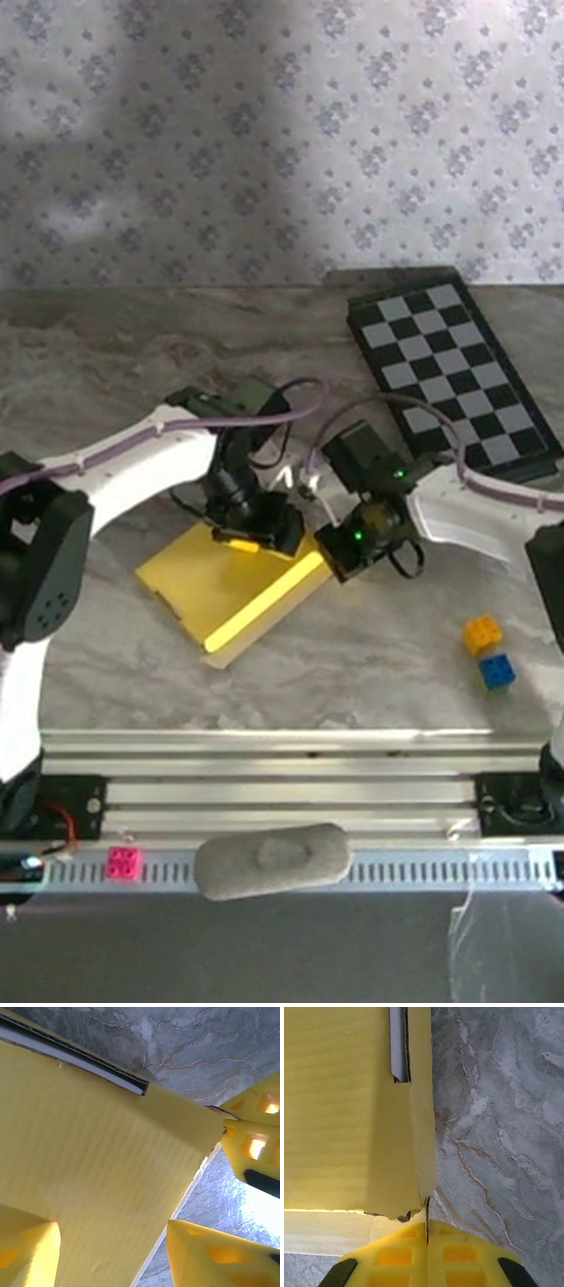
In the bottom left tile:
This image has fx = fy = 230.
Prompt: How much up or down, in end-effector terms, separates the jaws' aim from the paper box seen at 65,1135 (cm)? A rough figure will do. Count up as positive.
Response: 4

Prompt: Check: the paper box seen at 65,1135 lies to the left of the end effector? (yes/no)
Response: Yes

